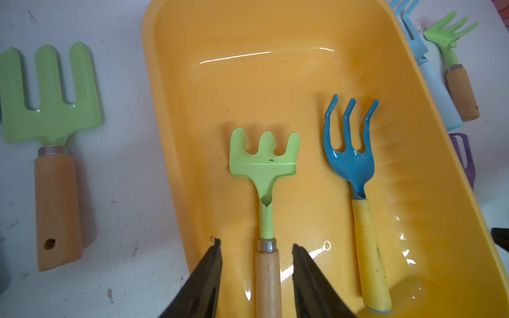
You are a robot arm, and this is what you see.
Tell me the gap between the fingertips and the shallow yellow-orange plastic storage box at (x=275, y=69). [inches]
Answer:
7.9 in.
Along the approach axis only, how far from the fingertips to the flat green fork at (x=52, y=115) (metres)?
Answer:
0.095 m.
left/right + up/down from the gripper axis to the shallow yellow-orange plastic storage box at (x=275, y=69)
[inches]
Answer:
Right 1.0 in, then up 3.1 in.
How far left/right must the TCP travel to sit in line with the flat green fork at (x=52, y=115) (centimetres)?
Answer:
Left 18.2 cm.
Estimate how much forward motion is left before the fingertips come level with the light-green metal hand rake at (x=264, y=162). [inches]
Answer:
3.9 in.
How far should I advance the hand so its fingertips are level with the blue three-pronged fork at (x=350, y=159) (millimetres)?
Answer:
126 mm.
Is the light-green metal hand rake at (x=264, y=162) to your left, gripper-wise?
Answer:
No.
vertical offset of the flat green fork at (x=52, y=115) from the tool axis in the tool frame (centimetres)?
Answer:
Up 4.7 cm.
